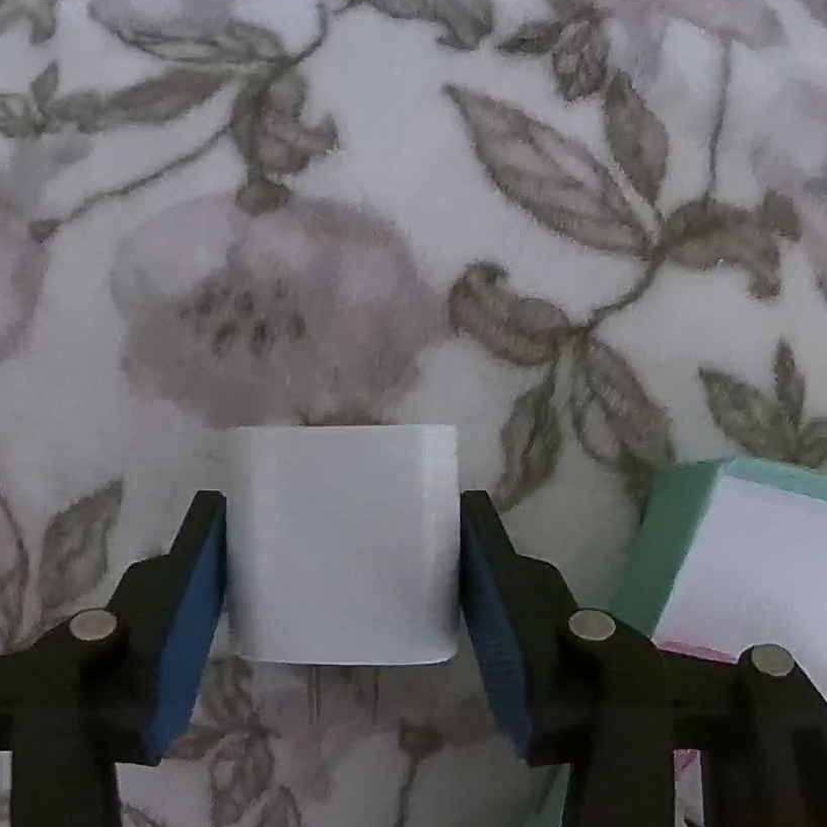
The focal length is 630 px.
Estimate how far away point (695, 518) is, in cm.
9.0
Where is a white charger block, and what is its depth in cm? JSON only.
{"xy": [343, 519], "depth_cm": 10.4}
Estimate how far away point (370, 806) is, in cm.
11.2
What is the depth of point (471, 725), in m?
0.115
